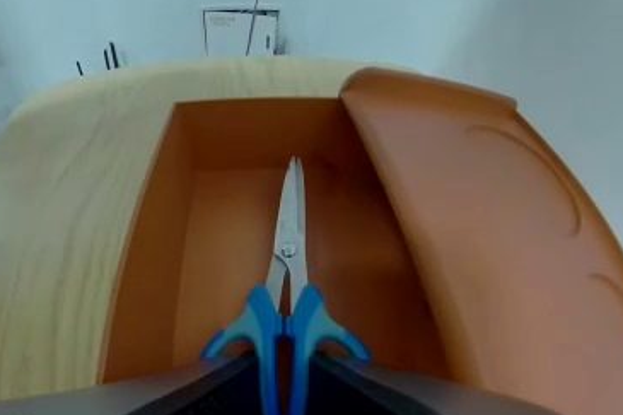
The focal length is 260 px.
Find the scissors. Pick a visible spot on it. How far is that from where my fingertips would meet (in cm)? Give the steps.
Where the fingertips would meet: pixel (267, 349), depth ≈ 10.7 cm
Scissors: pixel (260, 323), depth ≈ 10.5 cm
Ahead = object depth - fingertip depth = 10.5 - 10.7 = -0.2 cm
Right of the fingertips ≈ -0.3 cm
Down from the fingertips ≈ -1.3 cm
Total distance = sqrt(ahead^2 + right^2 + down^2) = sqrt((-0.2)^2 + (-0.3)^2 + (-1.3)^2) = 1.3 cm
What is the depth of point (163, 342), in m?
0.109
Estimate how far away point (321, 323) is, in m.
0.103
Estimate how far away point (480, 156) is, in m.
0.112
